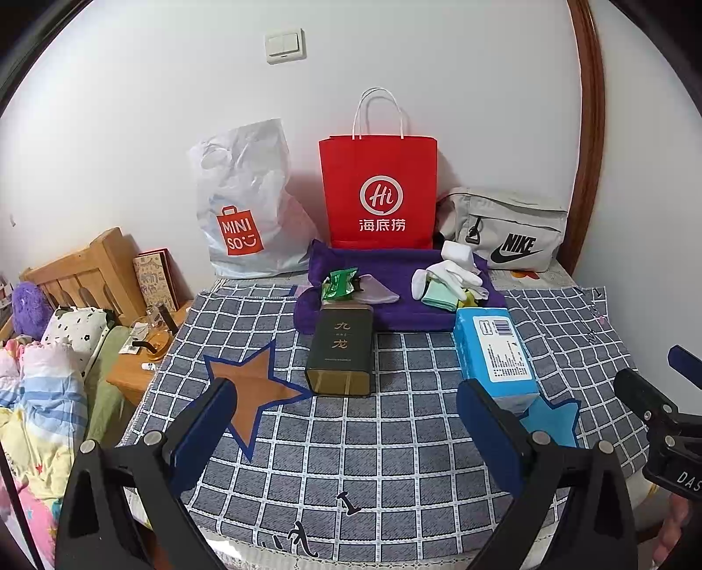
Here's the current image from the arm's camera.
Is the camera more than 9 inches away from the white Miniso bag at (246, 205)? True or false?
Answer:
True
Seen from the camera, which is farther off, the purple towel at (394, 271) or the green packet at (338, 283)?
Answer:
The purple towel
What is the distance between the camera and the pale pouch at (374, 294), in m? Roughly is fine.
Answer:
0.47 metres
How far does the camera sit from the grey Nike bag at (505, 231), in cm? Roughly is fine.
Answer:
50 centimetres
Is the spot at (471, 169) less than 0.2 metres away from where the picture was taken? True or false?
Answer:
False
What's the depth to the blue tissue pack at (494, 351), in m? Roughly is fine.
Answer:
0.31 metres
